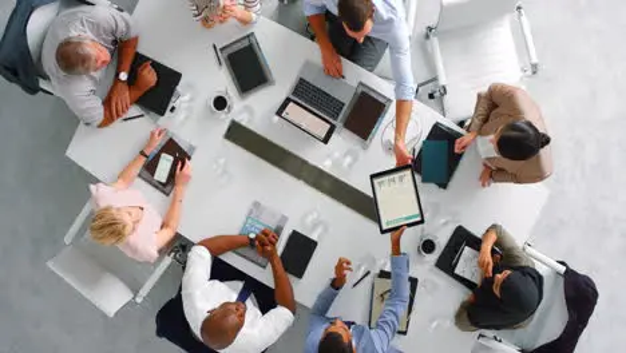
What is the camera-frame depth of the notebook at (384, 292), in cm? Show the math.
Opposite edges: (412, 276), (399, 334)
True size across the line of sight ~ 25.4 cm
Size in pixels = sqrt((412 - 399)**2 + (334 - 276)**2) = 59 px
Focal length ~ 630 px
Distance from the camera = focal length * true size / size in pixels = 630 * 25.4 / 59 = 271.2 cm
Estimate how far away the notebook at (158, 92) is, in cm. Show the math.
Opposite edges: (130, 67), (176, 90)
True size across the line of sight ~ 22.1 cm
Size in pixels = sqrt((176 - 130)**2 + (90 - 67)**2) = 51 px
Distance from the camera = focal length * true size / size in pixels = 630 * 22.1 / 51 = 273.0 cm
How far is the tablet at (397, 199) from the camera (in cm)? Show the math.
Opposite edges: (390, 168), (402, 226)
True size across the line of sight ~ 23.1 cm
Size in pixels = sqrt((402 - 390)**2 + (226 - 168)**2) = 59 px
Distance from the camera = focal length * true size / size in pixels = 630 * 23.1 / 59 = 246.7 cm
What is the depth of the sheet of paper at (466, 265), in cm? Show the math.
Opposite edges: (476, 250), (464, 278)
True size across the line of sight ~ 12.9 cm
Size in pixels = sqrt((476 - 464)**2 + (278 - 250)**2) = 30 px
Distance from the camera = focal length * true size / size in pixels = 630 * 12.9 / 30 = 270.9 cm
